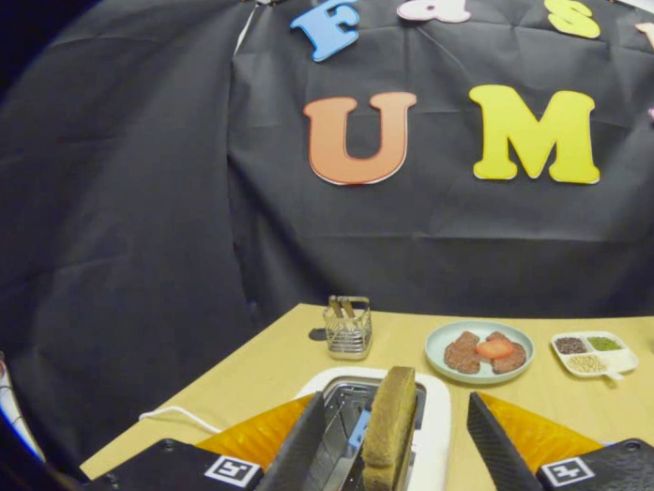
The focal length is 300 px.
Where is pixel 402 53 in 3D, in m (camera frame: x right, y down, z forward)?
(0.168, -0.670, 0.708)

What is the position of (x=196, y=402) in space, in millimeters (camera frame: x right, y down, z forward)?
(-244, 284, 407)

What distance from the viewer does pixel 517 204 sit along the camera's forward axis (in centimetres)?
65.3

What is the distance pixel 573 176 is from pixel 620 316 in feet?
1.667

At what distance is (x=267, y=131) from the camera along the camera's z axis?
2.827 feet

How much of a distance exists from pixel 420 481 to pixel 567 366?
16.84 inches

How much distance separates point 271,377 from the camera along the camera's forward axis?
481 mm

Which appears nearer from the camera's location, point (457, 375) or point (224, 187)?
point (457, 375)

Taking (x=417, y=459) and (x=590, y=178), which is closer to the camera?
(x=417, y=459)

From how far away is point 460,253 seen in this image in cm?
72.9

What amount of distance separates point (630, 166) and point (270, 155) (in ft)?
3.428

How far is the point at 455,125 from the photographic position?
0.693m

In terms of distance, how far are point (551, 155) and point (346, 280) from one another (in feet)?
2.293

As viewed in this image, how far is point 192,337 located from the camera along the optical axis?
77.0cm

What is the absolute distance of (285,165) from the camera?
2.851ft

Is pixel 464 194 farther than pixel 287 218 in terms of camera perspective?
No

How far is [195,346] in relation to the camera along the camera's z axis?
772mm

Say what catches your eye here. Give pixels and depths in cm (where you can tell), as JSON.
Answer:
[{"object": "wire holder", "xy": [348, 328]}, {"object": "white toaster", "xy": [426, 448], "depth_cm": 13.4}, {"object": "small divided dish", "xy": [625, 360], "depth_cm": 29.2}, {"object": "pale green plate", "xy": [442, 346], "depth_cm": 50.7}]
